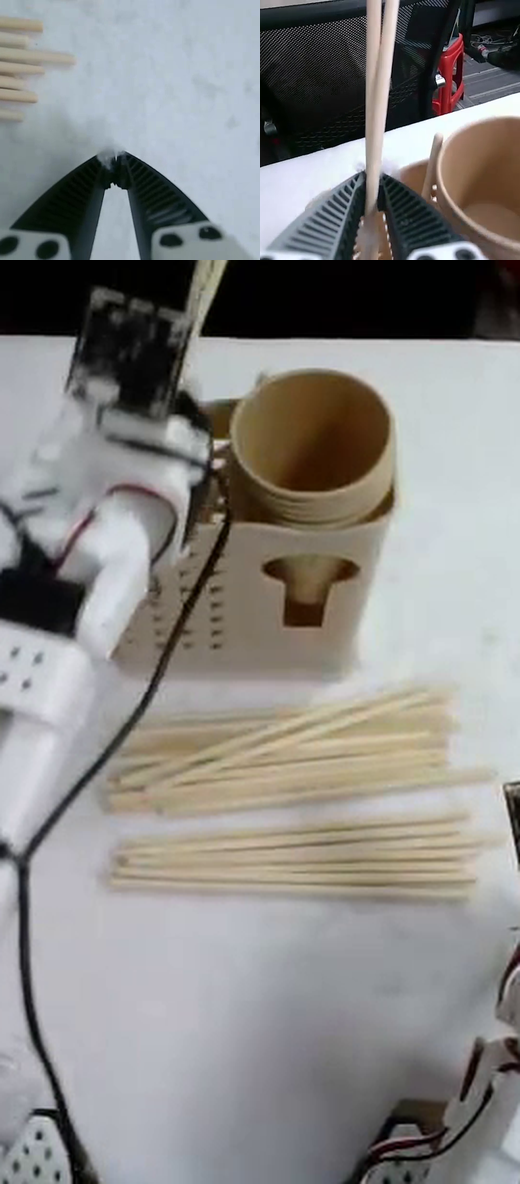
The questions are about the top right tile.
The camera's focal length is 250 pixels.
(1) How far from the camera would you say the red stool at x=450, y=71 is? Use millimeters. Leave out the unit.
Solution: 996
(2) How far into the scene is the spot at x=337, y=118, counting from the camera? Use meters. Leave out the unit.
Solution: 0.574
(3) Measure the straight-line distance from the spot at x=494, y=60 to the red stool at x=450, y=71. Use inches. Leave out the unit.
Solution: 17.9
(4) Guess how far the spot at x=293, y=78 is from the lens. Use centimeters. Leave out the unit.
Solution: 45.9
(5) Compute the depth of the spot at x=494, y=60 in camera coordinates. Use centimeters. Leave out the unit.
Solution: 131.0
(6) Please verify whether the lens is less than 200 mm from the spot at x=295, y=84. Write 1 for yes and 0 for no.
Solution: 0
